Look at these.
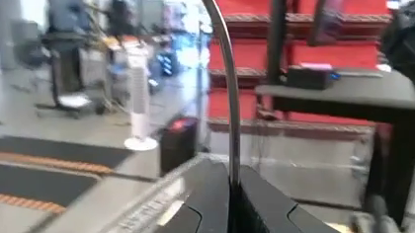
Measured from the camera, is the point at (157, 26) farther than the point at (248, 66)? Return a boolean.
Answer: True
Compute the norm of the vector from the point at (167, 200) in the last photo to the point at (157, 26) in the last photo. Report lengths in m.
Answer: Roughly 5.0m.
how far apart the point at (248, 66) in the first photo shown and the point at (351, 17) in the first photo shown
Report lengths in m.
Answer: Looks like 0.7m.
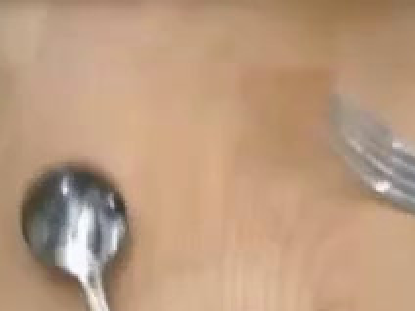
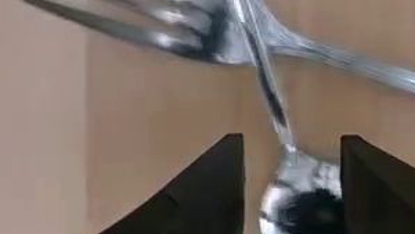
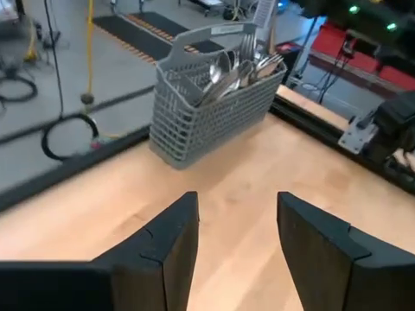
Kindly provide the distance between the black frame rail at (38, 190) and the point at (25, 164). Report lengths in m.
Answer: Somewhere around 1.3m.
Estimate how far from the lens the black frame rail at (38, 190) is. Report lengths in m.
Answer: It's about 0.4m away.
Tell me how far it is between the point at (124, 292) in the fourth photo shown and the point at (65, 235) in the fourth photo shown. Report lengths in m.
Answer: 0.4m
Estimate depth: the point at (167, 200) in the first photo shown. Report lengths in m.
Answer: 0.2m or so.
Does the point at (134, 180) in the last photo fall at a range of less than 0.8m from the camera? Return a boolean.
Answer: True
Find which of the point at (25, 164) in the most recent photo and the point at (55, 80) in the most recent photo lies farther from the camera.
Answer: The point at (55, 80) in the most recent photo is further.
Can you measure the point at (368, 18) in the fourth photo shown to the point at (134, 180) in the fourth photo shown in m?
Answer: Somewhere around 0.4m.
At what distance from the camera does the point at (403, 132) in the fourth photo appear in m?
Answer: 0.5m.
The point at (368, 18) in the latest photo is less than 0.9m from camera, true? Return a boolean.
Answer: True
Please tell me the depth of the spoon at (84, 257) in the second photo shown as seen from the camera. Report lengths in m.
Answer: I'd say 0.2m.
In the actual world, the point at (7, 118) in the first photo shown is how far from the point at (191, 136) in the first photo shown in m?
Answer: My estimate is 2.5m.
